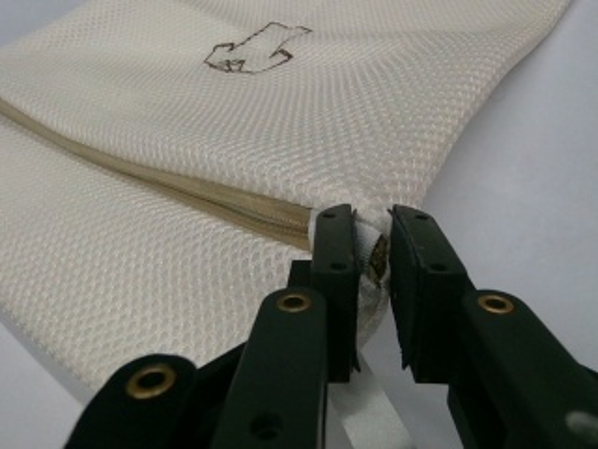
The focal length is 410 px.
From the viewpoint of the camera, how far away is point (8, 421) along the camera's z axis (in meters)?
0.145

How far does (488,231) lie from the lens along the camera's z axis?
0.154 metres

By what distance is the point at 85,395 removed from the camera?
0.141 meters

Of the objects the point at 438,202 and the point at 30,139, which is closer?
the point at 438,202

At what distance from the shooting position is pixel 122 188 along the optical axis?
185 mm

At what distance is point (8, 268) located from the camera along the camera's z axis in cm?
17.3

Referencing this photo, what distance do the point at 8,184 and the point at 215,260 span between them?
0.459 ft

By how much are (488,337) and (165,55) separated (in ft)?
0.830

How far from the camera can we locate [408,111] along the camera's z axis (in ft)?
0.507

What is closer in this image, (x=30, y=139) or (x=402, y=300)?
(x=402, y=300)

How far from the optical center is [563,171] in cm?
16.3

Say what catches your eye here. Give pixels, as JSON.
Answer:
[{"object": "white tag", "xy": [365, 257]}]

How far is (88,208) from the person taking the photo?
0.183 meters

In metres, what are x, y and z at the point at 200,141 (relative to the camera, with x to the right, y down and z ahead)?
(-0.040, -0.034, 0.170)

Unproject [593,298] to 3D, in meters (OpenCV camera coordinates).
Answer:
(0.102, 0.026, 0.131)

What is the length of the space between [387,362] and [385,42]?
6.91 inches

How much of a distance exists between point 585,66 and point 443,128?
0.124 m
